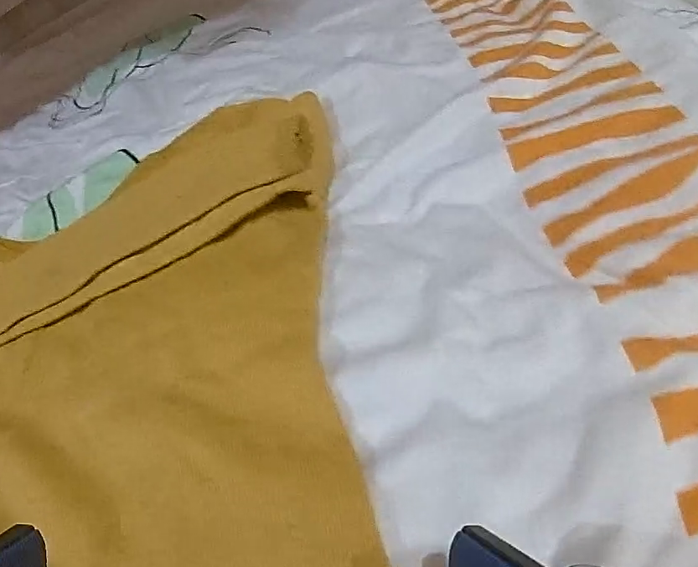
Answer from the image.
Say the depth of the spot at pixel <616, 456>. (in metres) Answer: Approximately 0.159 metres.
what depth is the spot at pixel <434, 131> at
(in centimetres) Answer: Approximately 33.5 centimetres.
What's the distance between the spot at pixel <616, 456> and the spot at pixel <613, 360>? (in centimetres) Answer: Approximately 3.5 centimetres.
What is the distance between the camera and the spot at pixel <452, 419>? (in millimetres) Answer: Approximately 190 millimetres.
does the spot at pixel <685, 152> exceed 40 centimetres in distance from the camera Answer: No.
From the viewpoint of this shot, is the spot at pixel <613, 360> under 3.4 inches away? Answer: No.
